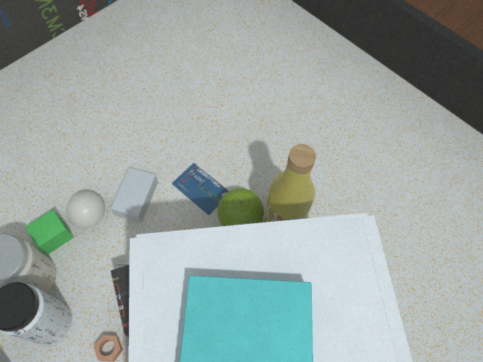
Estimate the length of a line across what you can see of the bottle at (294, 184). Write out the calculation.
Real span ~ 5.4 cm
Opposite edges: (272, 181), (314, 188)
Apparent span = sqrt((314 - 272)**2 + (188 - 181)**2) = 43 px
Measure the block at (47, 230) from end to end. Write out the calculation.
Real span ~ 5.2 cm
Opposite edges: (39, 218), (58, 246)
Apparent span = sqrt((58 - 39)**2 + (246 - 218)**2) = 34 px
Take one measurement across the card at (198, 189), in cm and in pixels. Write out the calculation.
Real span ~ 5.1 cm
Opposite edges: (190, 199), (210, 176)
Apparent span = sqrt((210 - 190)**2 + (199 - 176)**2) = 30 px
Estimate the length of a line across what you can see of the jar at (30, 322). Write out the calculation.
Real span ~ 6.5 cm
Opposite edges: (25, 340), (40, 290)
Apparent span = sqrt((40 - 25)**2 + (340 - 290)**2) = 52 px
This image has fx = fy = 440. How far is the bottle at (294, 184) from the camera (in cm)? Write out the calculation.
Distance = focal length * real span / apparent span = 440 * 5.4 / 43 = 55.3 cm
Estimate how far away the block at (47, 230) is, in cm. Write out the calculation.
Distance = focal length * real span / apparent span = 440 * 5.2 / 34 = 67.3 cm
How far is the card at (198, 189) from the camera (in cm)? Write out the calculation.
Distance = focal length * real span / apparent span = 440 * 5.1 / 30 = 74.8 cm
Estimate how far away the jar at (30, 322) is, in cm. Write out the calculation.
Distance = focal length * real span / apparent span = 440 * 6.5 / 52 = 55.0 cm
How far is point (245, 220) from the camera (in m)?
0.636
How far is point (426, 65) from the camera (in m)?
0.774
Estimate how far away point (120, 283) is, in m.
0.565
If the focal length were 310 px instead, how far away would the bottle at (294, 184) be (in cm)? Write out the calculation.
Distance = focal length * real span / apparent span = 310 * 5.4 / 43 = 38.9 cm
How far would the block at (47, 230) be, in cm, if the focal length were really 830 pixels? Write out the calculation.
Distance = focal length * real span / apparent span = 830 * 5.2 / 34 = 126.9 cm
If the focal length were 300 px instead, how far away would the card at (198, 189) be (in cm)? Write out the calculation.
Distance = focal length * real span / apparent span = 300 * 5.1 / 30 = 51.0 cm
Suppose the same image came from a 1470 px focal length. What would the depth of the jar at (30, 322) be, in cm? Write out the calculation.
Distance = focal length * real span / apparent span = 1470 * 6.5 / 52 = 183.8 cm
